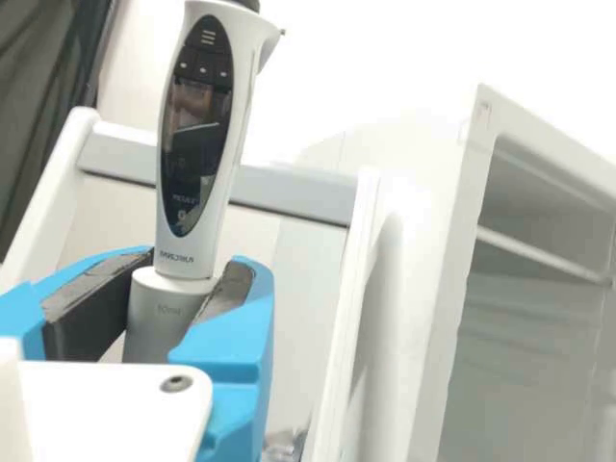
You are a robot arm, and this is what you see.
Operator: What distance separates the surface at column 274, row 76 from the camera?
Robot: 126.8 cm.
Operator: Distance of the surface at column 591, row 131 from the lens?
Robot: 66.5 cm.
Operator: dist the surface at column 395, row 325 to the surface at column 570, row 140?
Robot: 26.2 cm.
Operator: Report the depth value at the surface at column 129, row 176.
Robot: 38.0 cm.
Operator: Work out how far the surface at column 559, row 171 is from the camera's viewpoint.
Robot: 43.9 cm.
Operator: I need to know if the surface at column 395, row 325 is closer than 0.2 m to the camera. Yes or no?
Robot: No.
